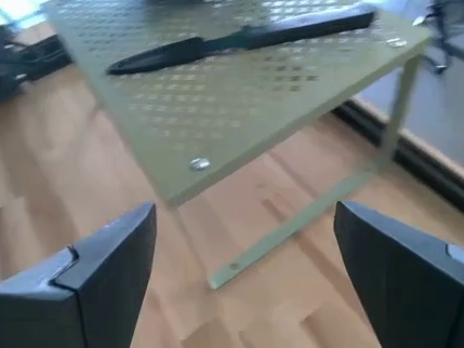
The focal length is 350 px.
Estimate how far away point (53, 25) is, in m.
0.353
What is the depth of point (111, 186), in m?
0.407
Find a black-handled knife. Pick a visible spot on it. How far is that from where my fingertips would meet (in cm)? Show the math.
Where the fingertips would meet: pixel (252, 212), depth ≈ 10.9 cm
Black-handled knife: pixel (353, 17), depth ≈ 26.7 cm
Ahead = object depth − fingertip depth = 26.7 − 10.9 = 15.8 cm
Right of the fingertips ≈ 9.2 cm
Down from the fingertips ≈ -12.2 cm
Straight-line distance = √(ahead² + right² + down²) = √(15.8² + 9.2² + (-12.2)²) = 22.0 cm
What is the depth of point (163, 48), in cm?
28.7
